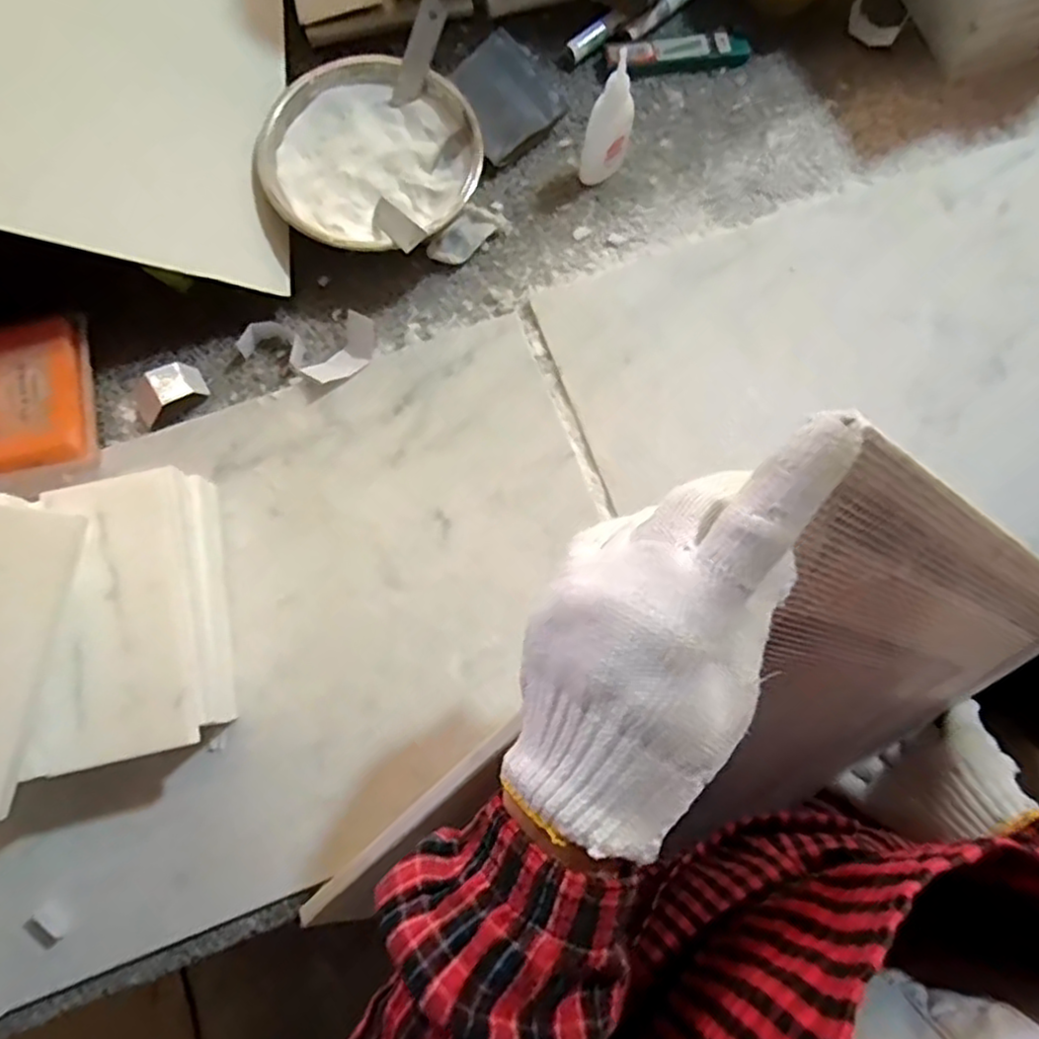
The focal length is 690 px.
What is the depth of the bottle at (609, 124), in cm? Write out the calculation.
Opposite edges: (626, 47), (589, 186)
True span across the line of sight ≈ 10.0 cm
Span in pixels = √((626 − 589)² + (186 − 47)²) = 144 px
Distance = focal length × true span / span in pixels = 690 × 10.0 / 144 = 47.9 cm
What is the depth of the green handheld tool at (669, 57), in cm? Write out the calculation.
Opposite edges: (606, 64), (751, 47)
True span across the line of sight ≈ 11.5 cm
Span in pixels = √((751 − 606)² + (64 − 47)²) = 146 px
Distance = focal length × true span / span in pixels = 690 × 11.5 / 146 = 54.3 cm
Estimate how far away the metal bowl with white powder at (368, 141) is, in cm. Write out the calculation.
Opposite edges: (253, 157), (483, 157)
True span across the line of sight ≈ 16.3 cm
Span in pixels = 483 − 253 = 230 px
Distance = focal length × true span / span in pixels = 690 × 16.3 / 230 = 48.9 cm
